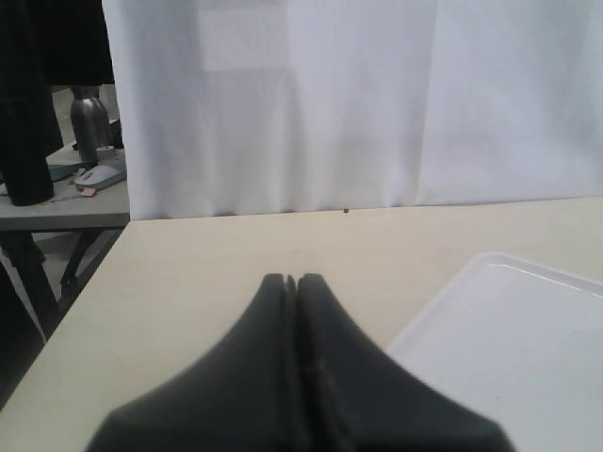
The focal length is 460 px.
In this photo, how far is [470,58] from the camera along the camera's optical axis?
2.010 ft

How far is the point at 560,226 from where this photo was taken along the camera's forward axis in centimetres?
60.7

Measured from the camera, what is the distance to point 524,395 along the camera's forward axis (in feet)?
1.19

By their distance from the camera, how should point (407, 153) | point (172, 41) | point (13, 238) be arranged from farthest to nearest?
point (13, 238), point (407, 153), point (172, 41)

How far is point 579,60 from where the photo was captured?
61.9 centimetres

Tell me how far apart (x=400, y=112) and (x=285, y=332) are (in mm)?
591

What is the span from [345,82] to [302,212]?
200 mm

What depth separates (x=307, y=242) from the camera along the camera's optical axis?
0.61 meters

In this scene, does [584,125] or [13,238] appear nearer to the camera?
[584,125]

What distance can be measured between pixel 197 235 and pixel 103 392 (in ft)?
0.91

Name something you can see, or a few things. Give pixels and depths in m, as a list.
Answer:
- tray (508, 330): 0.433 m
- counter (188, 272): 0.561 m

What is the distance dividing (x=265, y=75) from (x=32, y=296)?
2.600 feet

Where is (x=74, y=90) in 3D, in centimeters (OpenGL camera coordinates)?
(-53.2, 27.0, -110.8)

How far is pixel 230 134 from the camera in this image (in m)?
0.65

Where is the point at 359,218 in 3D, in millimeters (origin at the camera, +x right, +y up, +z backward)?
(86, -20, -665)

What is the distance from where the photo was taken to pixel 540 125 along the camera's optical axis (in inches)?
25.79

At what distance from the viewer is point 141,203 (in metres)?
0.69

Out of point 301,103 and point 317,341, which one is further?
point 301,103
